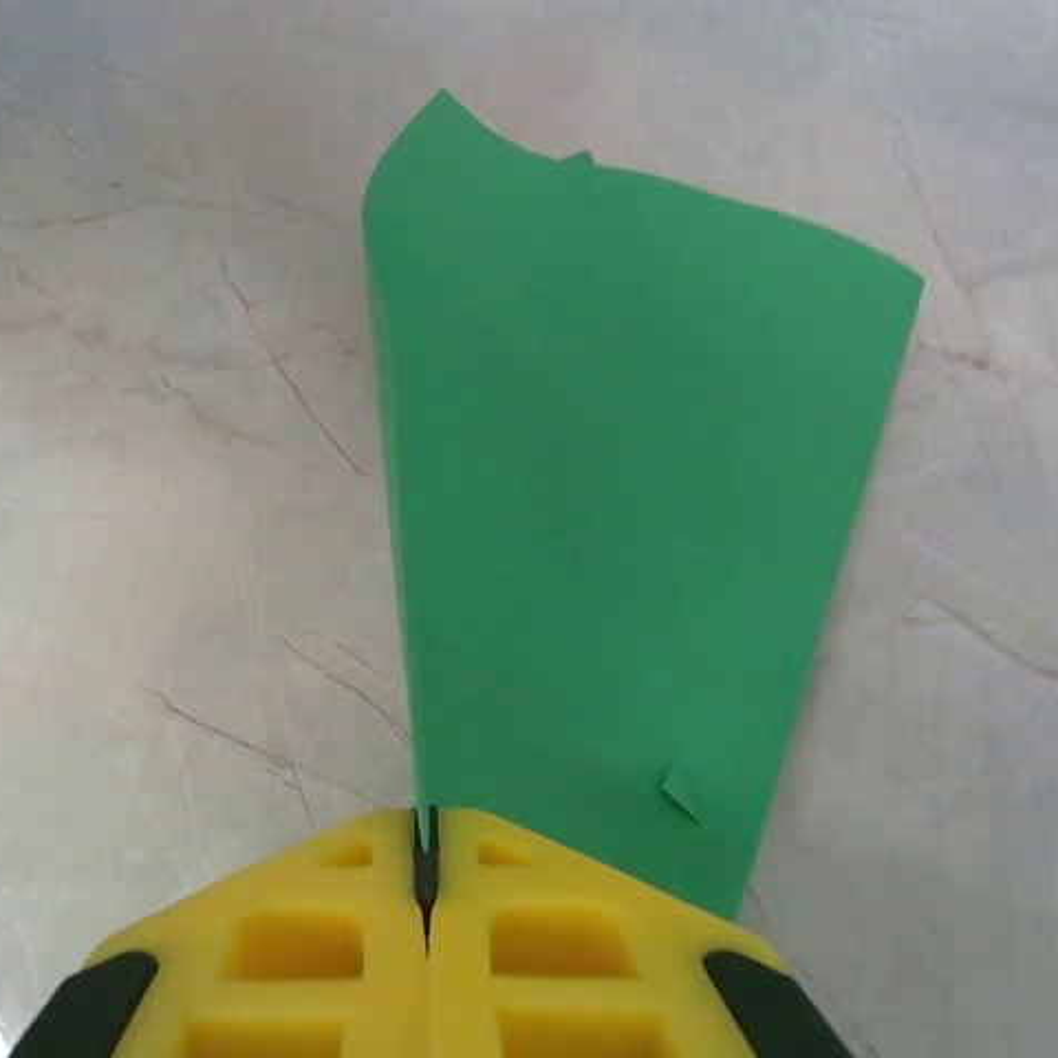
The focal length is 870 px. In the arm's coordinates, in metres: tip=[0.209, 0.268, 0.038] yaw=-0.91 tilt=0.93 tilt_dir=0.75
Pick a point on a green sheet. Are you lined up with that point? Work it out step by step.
Green sheet: pixel (638, 369)
Spot straight below the gripper: (453, 883)
Error right in the image ≈ 0.033 m
Error up in the image ≈ 0.082 m
Image right, in the arm's axes = (cos(yaw), sin(yaw)) = (cos(-0.91), sin(-0.91)) = (0.614, -0.790)
Image up, in the arm's axes = (-sin(yaw), cos(yaw)) = (0.790, 0.614)
Move = error right × image right + error up × image up = 0.033 × (0.614, -0.790) + 0.082 × (0.790, 0.614) = (0.085, 0.024) m
Goal = tip + move = (0.209, 0.268) + (0.085, 0.024) = (0.294, 0.292) m
Distance to move = √(0.085² + 0.024²) = 0.088 m
Lined up (within 0.02 m)? 0.088 ≥ 0.02, so no
